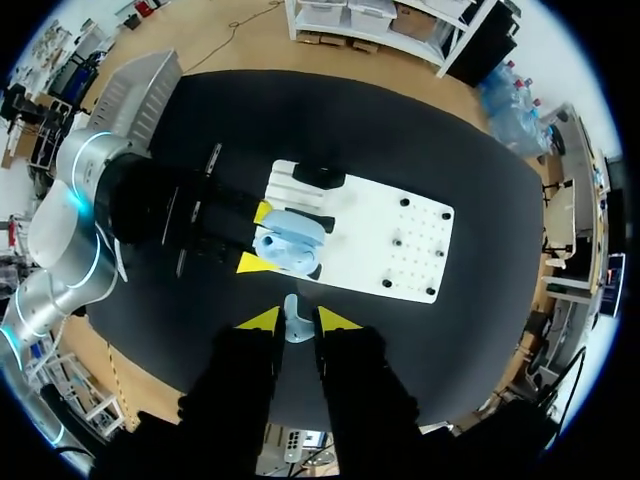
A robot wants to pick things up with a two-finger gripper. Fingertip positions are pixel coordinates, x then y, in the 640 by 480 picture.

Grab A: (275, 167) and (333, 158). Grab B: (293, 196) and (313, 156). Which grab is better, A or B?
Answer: B

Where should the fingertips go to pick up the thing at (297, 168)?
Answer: [[313, 195], [321, 164]]

